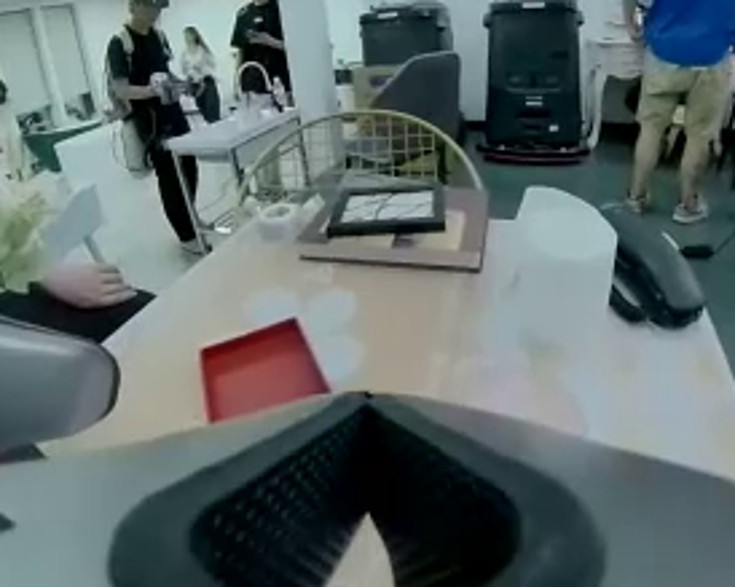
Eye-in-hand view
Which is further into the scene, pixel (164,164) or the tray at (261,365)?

pixel (164,164)

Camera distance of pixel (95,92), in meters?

4.35 metres

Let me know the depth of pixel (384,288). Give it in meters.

0.47 metres

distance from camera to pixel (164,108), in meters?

1.92 metres

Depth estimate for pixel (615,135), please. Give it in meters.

2.51 metres

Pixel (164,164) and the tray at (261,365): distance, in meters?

2.13 metres

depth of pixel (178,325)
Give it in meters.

0.46 metres

